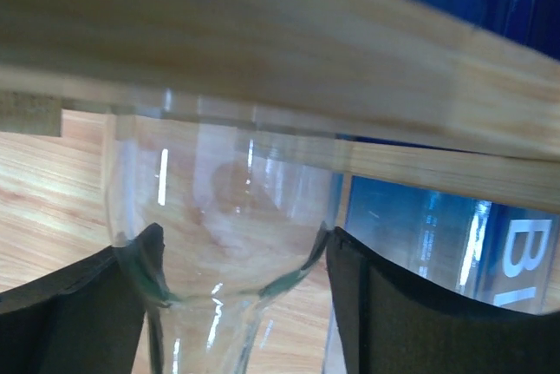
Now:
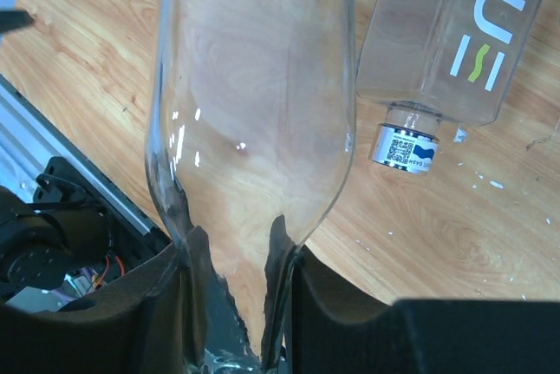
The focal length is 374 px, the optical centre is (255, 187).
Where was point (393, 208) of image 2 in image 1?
out of view
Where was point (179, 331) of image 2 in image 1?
on the gripper
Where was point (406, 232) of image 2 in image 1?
out of view
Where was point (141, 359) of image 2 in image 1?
on the gripper
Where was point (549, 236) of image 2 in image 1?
out of view
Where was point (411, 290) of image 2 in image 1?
out of view
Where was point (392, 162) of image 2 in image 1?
out of view
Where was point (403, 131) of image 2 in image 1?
out of view
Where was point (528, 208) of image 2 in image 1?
out of view
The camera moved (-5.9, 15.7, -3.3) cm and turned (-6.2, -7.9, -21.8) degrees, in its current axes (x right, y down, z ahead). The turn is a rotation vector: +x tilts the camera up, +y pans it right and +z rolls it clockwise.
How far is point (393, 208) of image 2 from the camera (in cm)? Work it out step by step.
In image 1: out of view, so can't triangulate
Estimated depth ≈ 28.4 cm
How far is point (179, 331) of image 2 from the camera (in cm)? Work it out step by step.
In image 1: it moves with the camera, so can't triangulate
Estimated depth ≈ 10.4 cm
